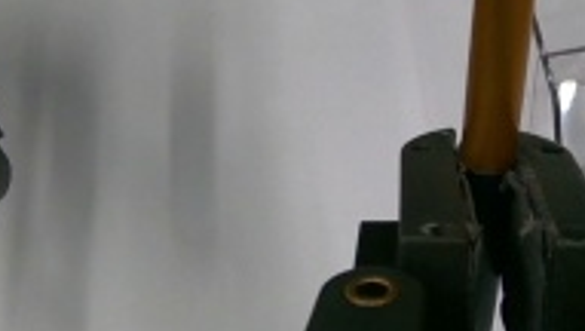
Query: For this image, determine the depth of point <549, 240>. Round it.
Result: About 0.07 m.
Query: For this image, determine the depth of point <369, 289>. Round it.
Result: About 0.07 m.
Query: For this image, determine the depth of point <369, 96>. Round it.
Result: About 0.31 m.
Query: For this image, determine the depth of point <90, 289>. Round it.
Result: About 0.31 m.
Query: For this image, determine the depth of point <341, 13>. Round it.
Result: About 0.34 m.
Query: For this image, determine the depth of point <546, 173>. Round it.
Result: About 0.09 m.
